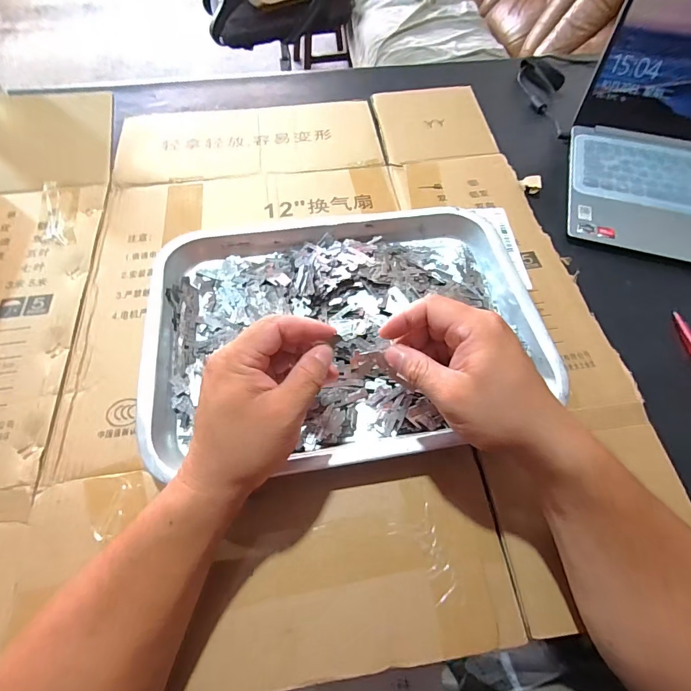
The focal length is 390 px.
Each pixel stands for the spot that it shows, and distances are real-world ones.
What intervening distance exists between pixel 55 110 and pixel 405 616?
73.4 centimetres

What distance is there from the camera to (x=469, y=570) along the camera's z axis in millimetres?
291

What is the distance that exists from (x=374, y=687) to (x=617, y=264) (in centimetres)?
50.6

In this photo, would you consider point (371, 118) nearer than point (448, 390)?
No

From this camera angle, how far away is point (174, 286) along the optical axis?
15.71 inches

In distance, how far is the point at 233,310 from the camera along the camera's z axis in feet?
1.283

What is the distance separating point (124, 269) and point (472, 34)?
1.790 metres

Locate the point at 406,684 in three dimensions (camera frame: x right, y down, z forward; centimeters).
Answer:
(5.3, 29.4, 33.4)

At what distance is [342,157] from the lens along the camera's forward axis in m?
0.538

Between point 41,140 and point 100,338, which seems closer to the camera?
point 100,338

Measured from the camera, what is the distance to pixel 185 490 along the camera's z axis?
232mm

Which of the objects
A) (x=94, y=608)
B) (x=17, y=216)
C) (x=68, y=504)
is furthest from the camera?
(x=17, y=216)

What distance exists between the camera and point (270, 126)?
57.0 centimetres

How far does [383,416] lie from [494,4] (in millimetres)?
2024

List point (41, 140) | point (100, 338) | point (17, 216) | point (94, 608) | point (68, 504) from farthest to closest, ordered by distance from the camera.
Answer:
point (41, 140) > point (17, 216) > point (100, 338) > point (68, 504) > point (94, 608)

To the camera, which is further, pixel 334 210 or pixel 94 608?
pixel 334 210

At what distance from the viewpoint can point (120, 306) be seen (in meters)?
0.409

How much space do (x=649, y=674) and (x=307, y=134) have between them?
650 mm

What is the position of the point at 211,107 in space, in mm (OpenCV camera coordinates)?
(-211, -374, 607)

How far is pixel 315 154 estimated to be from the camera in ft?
1.781

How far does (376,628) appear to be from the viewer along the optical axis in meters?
0.275

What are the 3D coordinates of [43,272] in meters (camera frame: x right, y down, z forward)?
(-0.333, -0.080, 0.425)

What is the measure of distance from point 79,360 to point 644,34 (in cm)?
77.1
